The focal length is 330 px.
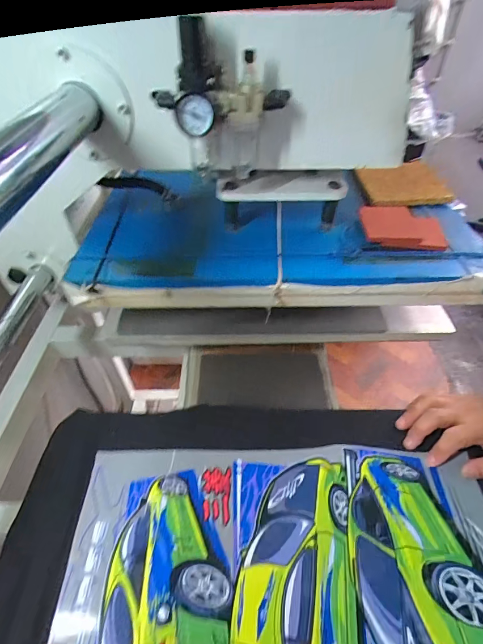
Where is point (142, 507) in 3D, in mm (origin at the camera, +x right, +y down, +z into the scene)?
(-108, 200, 361)

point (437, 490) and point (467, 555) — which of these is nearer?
point (467, 555)

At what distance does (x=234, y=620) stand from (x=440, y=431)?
0.957ft

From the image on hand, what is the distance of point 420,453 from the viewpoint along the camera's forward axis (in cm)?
39.4

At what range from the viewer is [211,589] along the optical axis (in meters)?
0.313

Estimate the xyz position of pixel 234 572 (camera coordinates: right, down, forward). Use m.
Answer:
(-0.006, 0.242, 0.322)

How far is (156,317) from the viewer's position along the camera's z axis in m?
0.545

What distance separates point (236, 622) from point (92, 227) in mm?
555

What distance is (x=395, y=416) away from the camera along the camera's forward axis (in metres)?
0.431

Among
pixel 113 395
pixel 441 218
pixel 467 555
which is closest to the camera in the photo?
pixel 467 555

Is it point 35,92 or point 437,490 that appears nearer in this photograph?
point 437,490

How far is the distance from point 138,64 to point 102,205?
242mm

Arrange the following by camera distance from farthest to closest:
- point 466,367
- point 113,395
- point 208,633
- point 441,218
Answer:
1. point 466,367
2. point 113,395
3. point 441,218
4. point 208,633

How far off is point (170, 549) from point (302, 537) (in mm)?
134

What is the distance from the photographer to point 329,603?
1.007ft

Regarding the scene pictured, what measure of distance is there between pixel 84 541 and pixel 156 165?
0.472 metres

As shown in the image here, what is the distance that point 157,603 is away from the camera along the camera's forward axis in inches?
12.06

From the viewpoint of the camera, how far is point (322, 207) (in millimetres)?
485

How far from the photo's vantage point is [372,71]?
37.0 centimetres

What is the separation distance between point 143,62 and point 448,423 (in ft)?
1.721

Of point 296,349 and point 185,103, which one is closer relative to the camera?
point 185,103

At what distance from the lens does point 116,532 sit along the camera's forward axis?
13.55 inches

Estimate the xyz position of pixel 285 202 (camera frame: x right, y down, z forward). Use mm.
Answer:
(63, -171, 476)
